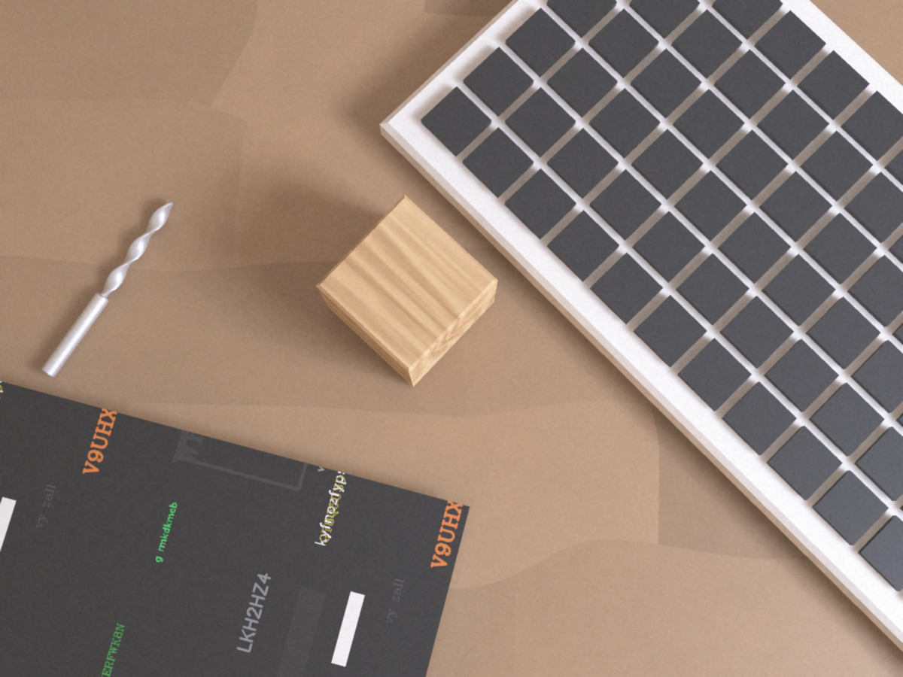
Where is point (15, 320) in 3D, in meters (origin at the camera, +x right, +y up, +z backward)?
(-0.142, 0.006, -0.382)

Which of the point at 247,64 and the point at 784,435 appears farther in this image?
the point at 247,64

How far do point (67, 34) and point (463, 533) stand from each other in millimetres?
213

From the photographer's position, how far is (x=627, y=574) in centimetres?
36.9

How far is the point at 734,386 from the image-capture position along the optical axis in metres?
0.361

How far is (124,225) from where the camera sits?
38.7 cm

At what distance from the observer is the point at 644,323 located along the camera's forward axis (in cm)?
36.4

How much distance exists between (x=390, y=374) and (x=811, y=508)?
13.7cm

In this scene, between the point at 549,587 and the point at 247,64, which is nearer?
the point at 549,587

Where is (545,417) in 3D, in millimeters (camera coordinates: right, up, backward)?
(30, -25, -377)

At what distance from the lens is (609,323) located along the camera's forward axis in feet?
1.205

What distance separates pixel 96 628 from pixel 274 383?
0.302 feet

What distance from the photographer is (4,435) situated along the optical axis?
14.42 inches

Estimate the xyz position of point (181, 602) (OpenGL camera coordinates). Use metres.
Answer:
(-0.082, -0.081, -0.359)

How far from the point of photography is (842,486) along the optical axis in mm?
357

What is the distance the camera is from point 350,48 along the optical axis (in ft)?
1.298

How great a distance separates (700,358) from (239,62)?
0.593 ft

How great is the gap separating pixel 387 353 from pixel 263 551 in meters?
0.073

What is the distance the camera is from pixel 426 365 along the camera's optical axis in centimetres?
36.1

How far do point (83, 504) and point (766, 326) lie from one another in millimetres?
218
